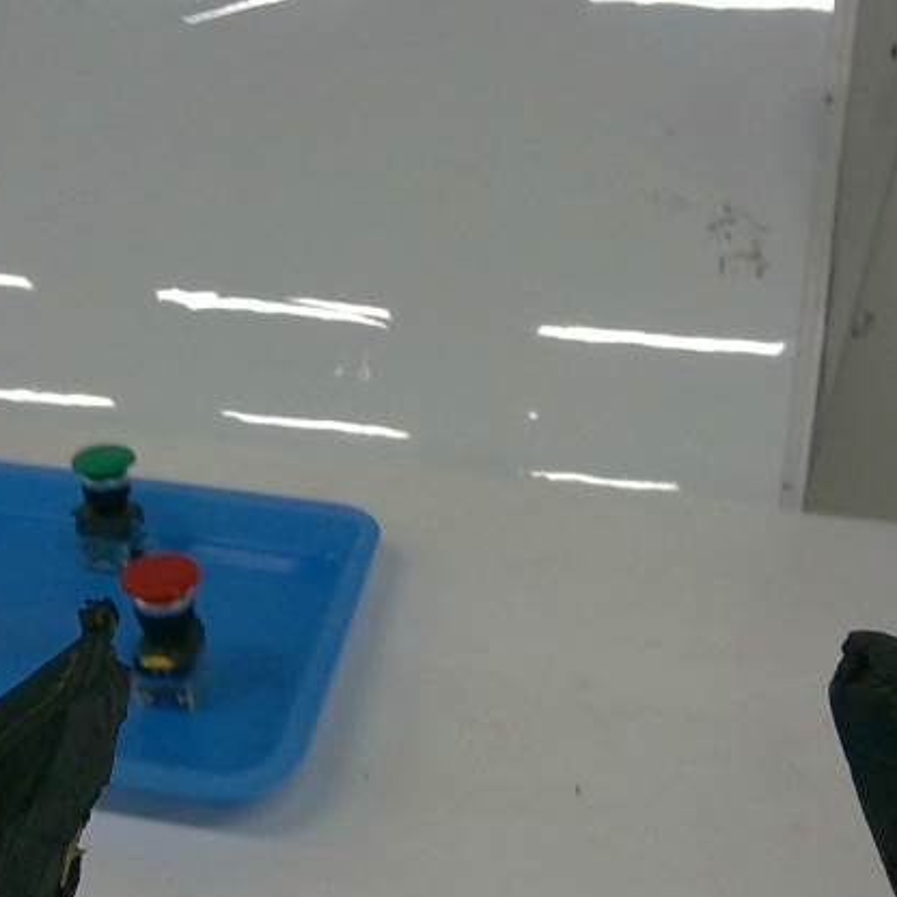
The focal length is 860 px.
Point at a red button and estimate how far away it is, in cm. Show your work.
Location: (162, 576)
Opposite edges: (121, 578), (199, 578)
Span in pixels = 199 - 121 = 78 px
Actual span ≈ 3.7 cm
Distance from the camera = focal length · actual span / span in pixels = 860 · 3.7 / 78 = 40.8 cm
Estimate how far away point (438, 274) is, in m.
0.745
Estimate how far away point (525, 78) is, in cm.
73.0
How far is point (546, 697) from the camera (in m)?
0.482
